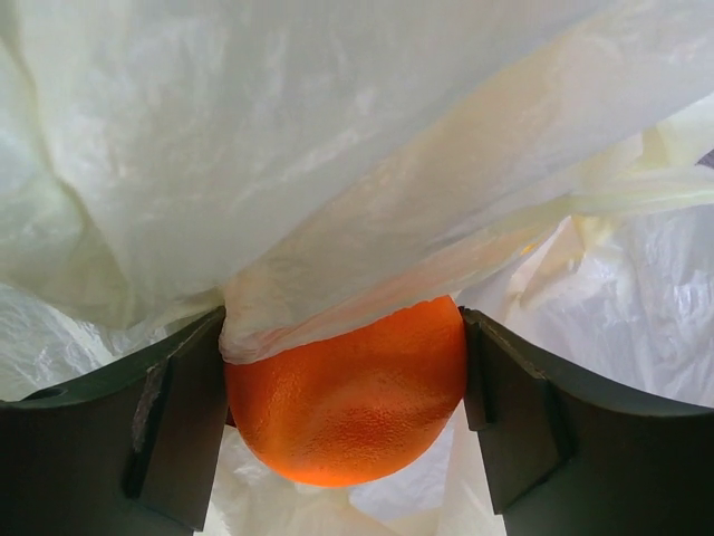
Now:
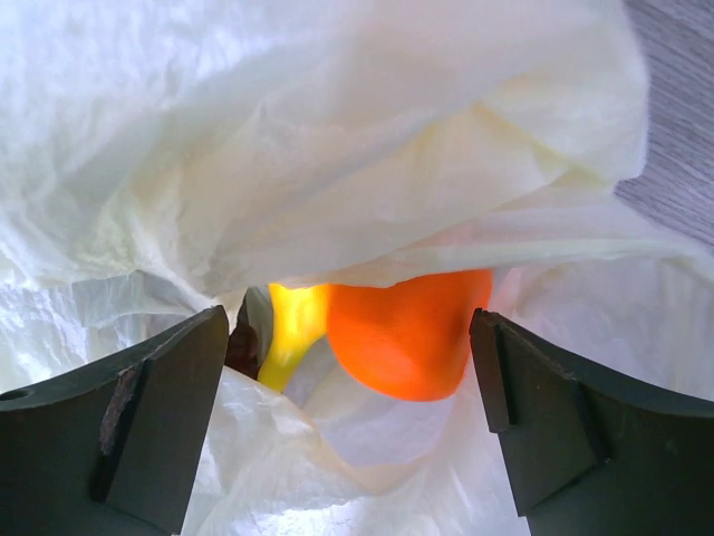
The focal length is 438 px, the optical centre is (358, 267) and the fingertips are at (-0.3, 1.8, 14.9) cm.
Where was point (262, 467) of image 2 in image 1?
[285, 533]
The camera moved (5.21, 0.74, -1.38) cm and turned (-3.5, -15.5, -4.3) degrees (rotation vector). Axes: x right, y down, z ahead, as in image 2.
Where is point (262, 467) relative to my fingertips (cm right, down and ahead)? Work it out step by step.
In image 1: (285, 533)
Lens distortion: small
Without the rotation = (285, 533) rotated by (3.5, 15.5, 4.3) degrees = (387, 493)
Disparity in x = 387 − 262 = 125 px
Pixels from centre = 387 − 358 = 29 px
Depth = (focal length × move right − pixels from centre × move ahead) ÷ disparity = (438 × 5.21 − 29 × (-1.38)) ÷ 125 = (2281.98 − (-40.02)) ÷ 125 = 2322 ÷ 125 = 18.6 cm
Right of the camera = (x − centre x) × depth ÷ focal length = (262 − 358) × 18.6 ÷ 438 = -4.1 cm
Down from the camera = (y − centre y) × depth ÷ focal length = (467 − 267) × 18.6 ÷ 438 = 8.5 cm
From the fingertips = (right, down, depth) − fingertips = (-4.1, 8.5, 18.6) − (-0.3, 1.8, 14.9) = (-3.8, 6.7, 3.7) cm
Would the fingertips close on that exact spot? no
